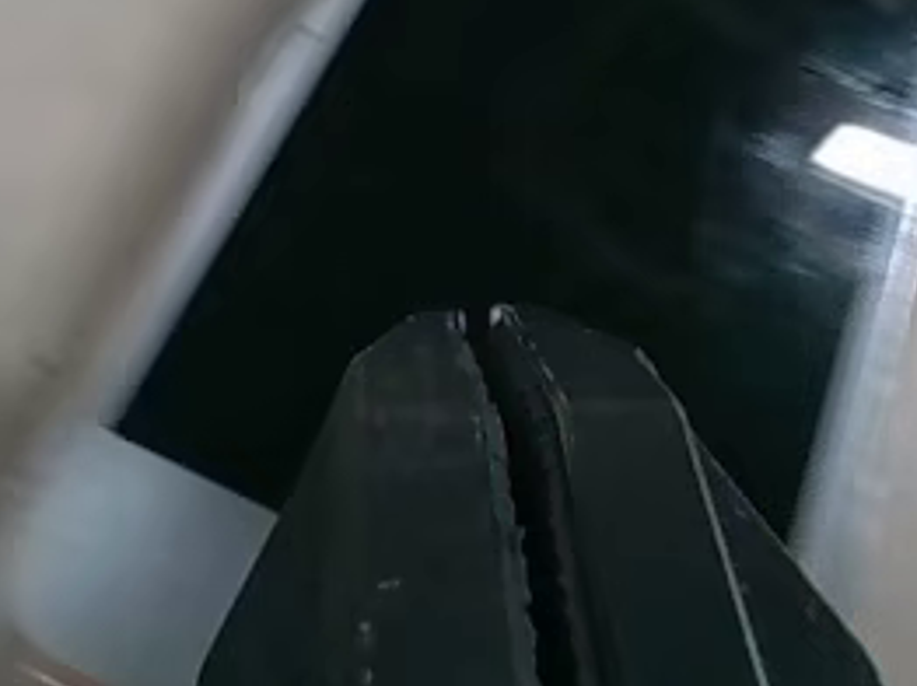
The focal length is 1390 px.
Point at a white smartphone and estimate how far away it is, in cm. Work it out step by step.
Position in the image: (617, 134)
Edge pixels: (240, 110), (863, 467)
Size in pixels = √((863 - 240)² + (467 - 110)²) = 718 px
Real size ≈ 5.9 cm
Depth = focal length · real size / size in pixels = 1390 · 5.9 / 718 = 11.4 cm
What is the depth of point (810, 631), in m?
0.064
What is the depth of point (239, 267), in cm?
10.9
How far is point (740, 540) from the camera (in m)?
0.068
